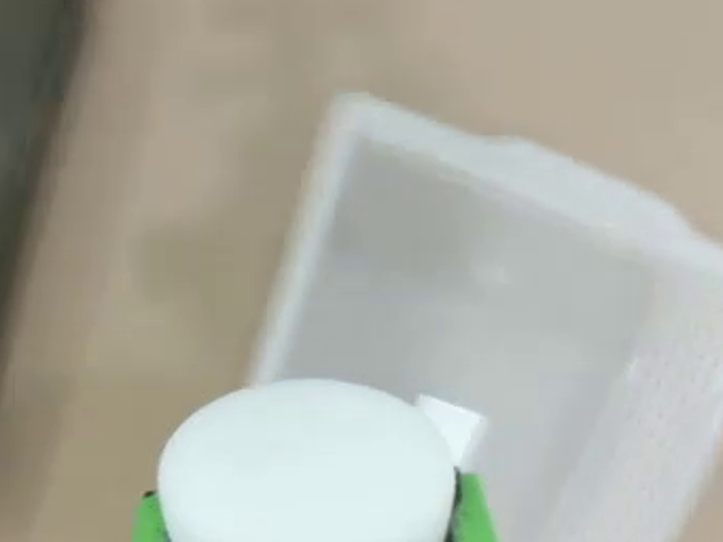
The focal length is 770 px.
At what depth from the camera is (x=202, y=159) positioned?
0.35m

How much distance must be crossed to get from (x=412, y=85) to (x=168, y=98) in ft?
0.37

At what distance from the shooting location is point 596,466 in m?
0.41

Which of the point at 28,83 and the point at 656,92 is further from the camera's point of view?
the point at 656,92

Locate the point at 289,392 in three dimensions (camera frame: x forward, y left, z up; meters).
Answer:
(0.138, 0.013, -0.022)

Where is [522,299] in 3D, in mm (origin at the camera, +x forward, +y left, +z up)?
(384, -81, -14)

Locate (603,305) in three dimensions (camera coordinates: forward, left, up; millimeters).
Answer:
(389, -126, -16)

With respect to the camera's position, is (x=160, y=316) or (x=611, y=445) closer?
(x=160, y=316)

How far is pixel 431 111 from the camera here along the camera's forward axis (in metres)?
0.36

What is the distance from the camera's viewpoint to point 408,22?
13.89 inches

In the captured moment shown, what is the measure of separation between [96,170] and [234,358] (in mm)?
114

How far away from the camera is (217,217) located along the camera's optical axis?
0.36 m

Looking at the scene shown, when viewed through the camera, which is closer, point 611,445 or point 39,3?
point 39,3

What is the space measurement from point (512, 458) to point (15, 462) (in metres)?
0.27

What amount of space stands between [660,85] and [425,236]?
0.15m

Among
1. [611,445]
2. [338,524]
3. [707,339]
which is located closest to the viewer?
[338,524]

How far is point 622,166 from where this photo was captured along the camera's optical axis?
378mm

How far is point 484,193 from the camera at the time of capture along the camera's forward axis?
1.215ft

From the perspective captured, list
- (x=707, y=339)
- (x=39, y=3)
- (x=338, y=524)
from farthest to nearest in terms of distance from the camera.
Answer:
1. (x=707, y=339)
2. (x=39, y=3)
3. (x=338, y=524)

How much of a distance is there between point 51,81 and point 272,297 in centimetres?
14.8

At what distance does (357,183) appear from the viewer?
1.190ft

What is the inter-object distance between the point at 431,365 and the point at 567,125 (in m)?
0.14

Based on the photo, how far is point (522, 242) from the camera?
0.38 metres
